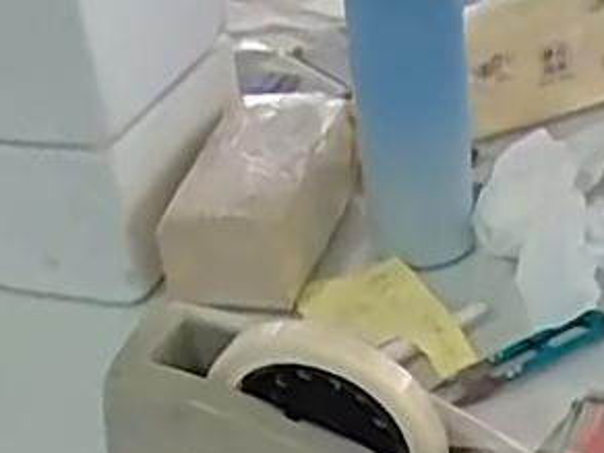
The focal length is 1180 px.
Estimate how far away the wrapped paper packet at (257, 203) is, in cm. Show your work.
Endpoints: (323, 93), (205, 305)
True size ≈ 14.5 cm
Apparent size = √((323 - 205)² + (305 - 93)²) = 243 px
Distance from the camera = focal length × true size / apparent size = 1180 × 14.5 / 243 = 70.4 cm
